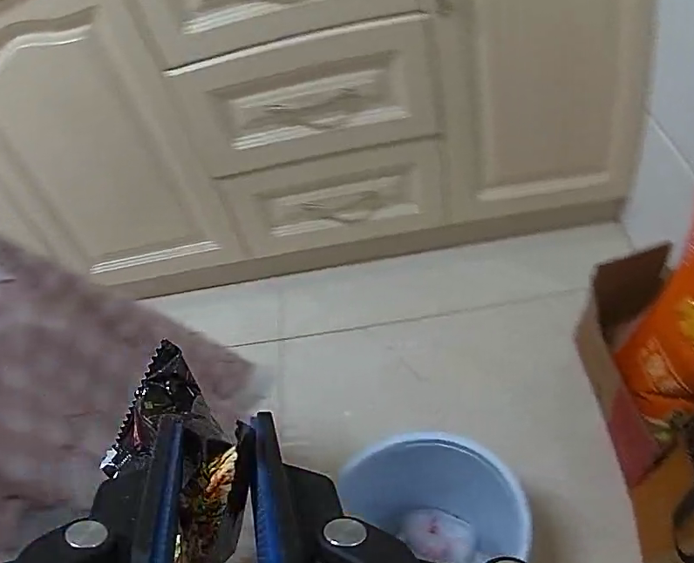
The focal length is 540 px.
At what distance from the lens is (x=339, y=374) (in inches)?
38.97

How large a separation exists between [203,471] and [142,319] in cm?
32.0

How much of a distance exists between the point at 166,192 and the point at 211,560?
909mm

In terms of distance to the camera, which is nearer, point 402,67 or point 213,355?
point 213,355

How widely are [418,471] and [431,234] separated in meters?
0.543

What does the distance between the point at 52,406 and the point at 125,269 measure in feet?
2.994

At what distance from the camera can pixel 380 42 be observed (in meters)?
0.754

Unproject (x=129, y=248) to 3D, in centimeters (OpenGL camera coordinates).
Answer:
(-44.2, 6.9, -103.7)

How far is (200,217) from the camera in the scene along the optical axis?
990 millimetres

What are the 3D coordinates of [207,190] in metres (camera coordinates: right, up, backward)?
(-0.247, 0.166, -0.941)

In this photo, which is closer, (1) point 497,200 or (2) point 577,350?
(2) point 577,350

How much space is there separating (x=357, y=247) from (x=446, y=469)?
548 mm

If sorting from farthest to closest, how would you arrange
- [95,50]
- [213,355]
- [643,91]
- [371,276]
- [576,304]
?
[371,276] → [576,304] → [643,91] → [95,50] → [213,355]

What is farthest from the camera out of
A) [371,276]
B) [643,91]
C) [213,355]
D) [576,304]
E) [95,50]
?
[371,276]

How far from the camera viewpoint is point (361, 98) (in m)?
0.826

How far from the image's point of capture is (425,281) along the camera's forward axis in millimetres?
1092

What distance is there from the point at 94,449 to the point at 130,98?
2.251 ft

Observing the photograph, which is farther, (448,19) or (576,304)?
(576,304)

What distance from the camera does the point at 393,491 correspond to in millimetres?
694

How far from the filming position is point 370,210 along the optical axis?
101.7 centimetres

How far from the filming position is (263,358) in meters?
1.037

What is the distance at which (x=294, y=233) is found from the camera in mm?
1047

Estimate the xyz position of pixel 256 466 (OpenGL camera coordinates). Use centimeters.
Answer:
(-1.7, -3.8, -10.4)
